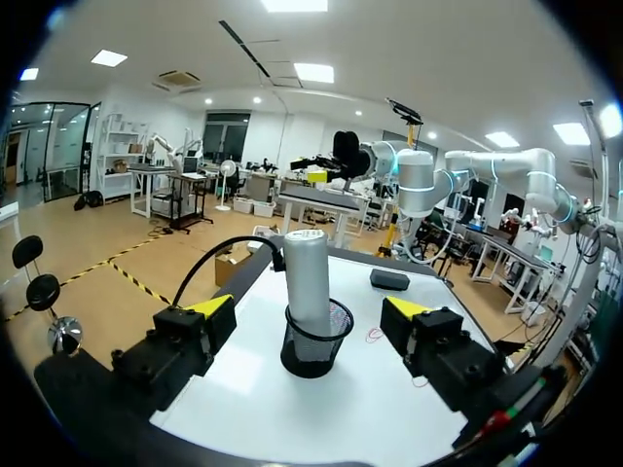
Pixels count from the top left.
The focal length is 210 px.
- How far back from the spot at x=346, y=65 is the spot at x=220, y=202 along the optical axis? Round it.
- 2.1 metres.
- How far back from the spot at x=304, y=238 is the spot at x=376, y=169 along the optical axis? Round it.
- 0.3 metres.
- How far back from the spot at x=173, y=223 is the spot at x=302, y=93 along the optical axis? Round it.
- 1.1 metres.
